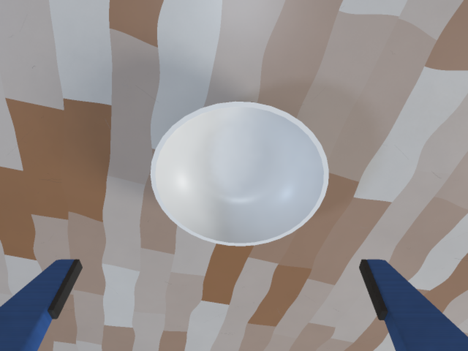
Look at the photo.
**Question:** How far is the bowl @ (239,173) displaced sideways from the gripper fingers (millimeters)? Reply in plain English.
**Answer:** Measured left/right from the fingertips, the bowl @ (239,173) sits 8 mm right.

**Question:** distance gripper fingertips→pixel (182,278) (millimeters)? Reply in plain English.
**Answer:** The gap between the jaw tips and pixel (182,278) is about 203 mm.

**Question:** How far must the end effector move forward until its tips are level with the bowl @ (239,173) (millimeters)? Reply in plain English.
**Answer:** The along-axis distance from the fingertips to the bowl @ (239,173) works out to 111 mm.

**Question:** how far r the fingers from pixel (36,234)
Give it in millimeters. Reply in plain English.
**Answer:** Distance from the fingertips to pixel (36,234): 228 mm.

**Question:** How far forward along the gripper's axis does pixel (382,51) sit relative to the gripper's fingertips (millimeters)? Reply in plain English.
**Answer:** Along where the gripper points, the separation between its tips and pixel (382,51) is 114 mm.

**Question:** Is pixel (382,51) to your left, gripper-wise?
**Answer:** No

